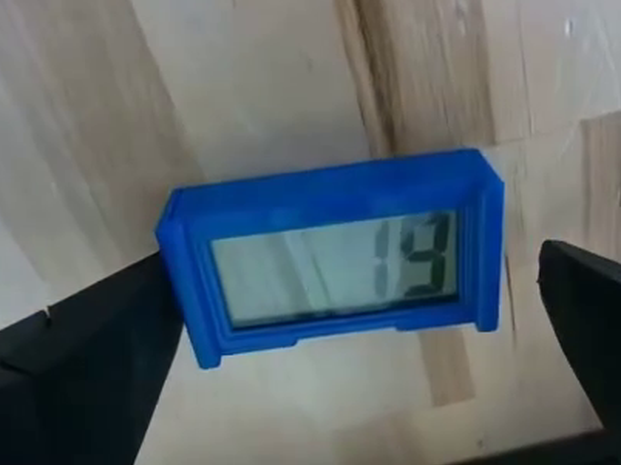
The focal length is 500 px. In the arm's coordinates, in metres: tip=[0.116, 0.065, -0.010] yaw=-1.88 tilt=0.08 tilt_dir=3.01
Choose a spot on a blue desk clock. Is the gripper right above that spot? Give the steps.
Blue desk clock: pixel (332, 277)
Where the gripper would land: (378, 269)
Offset right in the picture ≈ -0.010 m
Offset up in the picture ≈ 0.002 m
Picture right, in the arm's axes = (cos(yaw), sin(yaw)) = (cos(-1.88), sin(-1.88)) = (-0.304, -0.953)
Picture up, in the arm's axes = (-sin(yaw), cos(yaw)) = (0.953, -0.304)
Move = offset right × picture right + offset up × picture up = -0.010 × (-0.304, -0.953) + 0.002 × (0.953, -0.304) = (0.005, 0.009) m
Target = tip + move = (0.116, 0.065) + (0.005, 0.009) = (0.121, 0.074) m
Length of the move = √(0.005² + 0.009²) = 0.010 m
Lined up (within 0.02 m)? 0.010 < 0.02, so yes
